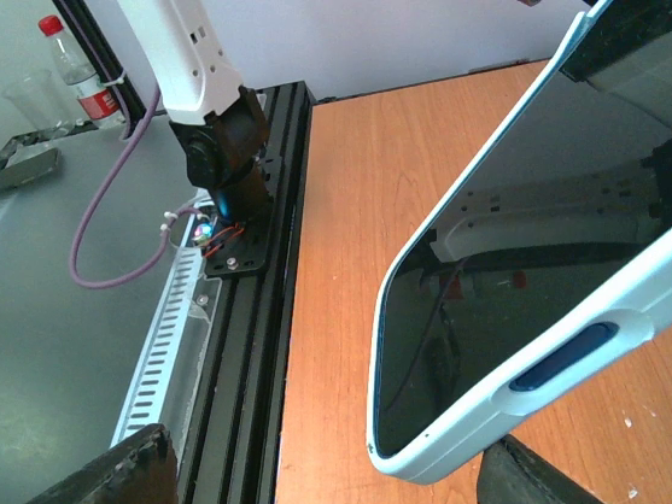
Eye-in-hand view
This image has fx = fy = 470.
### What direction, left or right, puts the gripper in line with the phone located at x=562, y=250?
right

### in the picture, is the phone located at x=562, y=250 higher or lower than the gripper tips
higher

